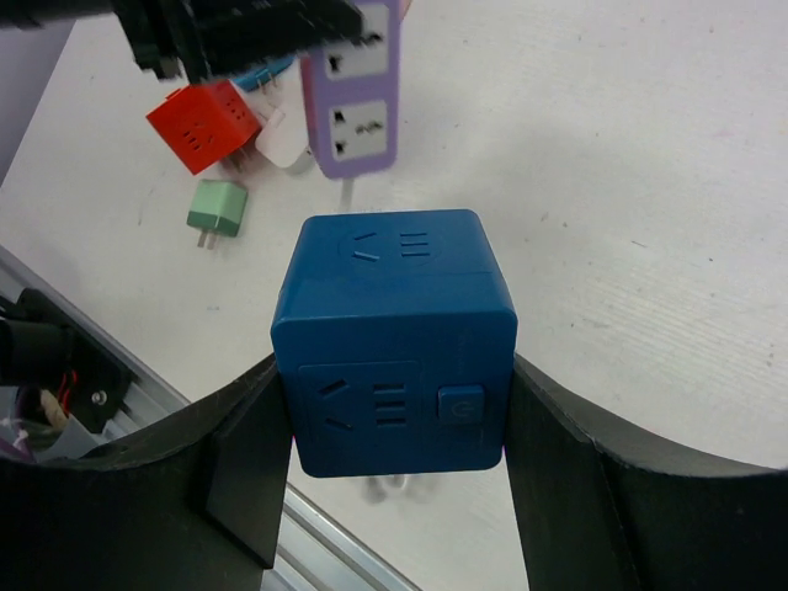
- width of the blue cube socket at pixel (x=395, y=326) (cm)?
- 5.8 cm
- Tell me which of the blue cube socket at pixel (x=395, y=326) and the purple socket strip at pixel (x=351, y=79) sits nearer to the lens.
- the blue cube socket
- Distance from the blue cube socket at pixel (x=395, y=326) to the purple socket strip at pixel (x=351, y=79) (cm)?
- 19.8 cm
